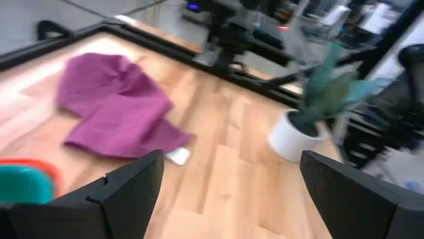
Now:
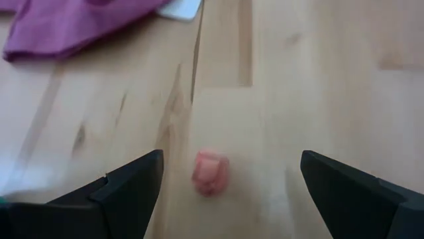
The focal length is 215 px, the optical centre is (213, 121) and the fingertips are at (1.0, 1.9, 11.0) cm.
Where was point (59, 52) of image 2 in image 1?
[104, 155]
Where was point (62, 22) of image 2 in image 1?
[111, 136]
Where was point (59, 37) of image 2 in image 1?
[107, 146]
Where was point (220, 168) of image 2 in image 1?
out of view
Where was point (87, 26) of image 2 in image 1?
[131, 149]
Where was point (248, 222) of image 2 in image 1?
out of view
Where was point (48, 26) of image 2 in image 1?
[100, 135]
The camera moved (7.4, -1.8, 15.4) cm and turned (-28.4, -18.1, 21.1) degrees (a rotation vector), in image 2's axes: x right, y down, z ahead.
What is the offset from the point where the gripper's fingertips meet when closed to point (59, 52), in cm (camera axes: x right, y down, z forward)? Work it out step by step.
Same point in image 1: (104, 155)
Lens distortion: small
Without the rotation = (104, 155) rotated by (28.4, 18.1, -21.1) degrees = (177, 72)
Parallax in x = 177 - 59 = 118 px
Pixels from centre = 177 - 213 = -36 px
Depth = (focal length * move right - pixels from centre * move ahead) / parallax = (215 * 7.4 - (-36) * 15.4) / 118 = (1591 - (-554.4)) / 118 = 2145.4 / 118 = 18.2 cm
Right of the camera: about -13.3 cm
Down from the camera: about -5.9 cm
Offset = (right, down, depth) - fingertips = (-13.3, -5.9, 18.2) - (1.0, 1.9, 11.0) = (-14.3, -7.8, 7.2) cm
Between the fingers? no
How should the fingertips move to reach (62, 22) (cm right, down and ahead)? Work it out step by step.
Same point in image 1: (111, 136)
Lens distortion: small
Without the rotation = (111, 136) rotated by (28.4, 18.1, -21.1) degrees = (174, 53)
Parallax in x = 174 - 62 = 112 px
Pixels from centre = 174 - 213 = -39 px
Depth = (focal length * move right - pixels from centre * move ahead) / parallax = (215 * 7.4 - (-39) * 15.4) / 112 = (1591 - (-600.6)) / 112 = 2191.6 / 112 = 19.6 cm
Right of the camera: about -14.0 cm
Down from the camera: about -9.2 cm
Offset = (right, down, depth) - fingertips = (-14.0, -9.2, 19.6) - (1.0, 1.9, 11.0) = (-15.0, -11.1, 8.6) cm
Between the fingers? no
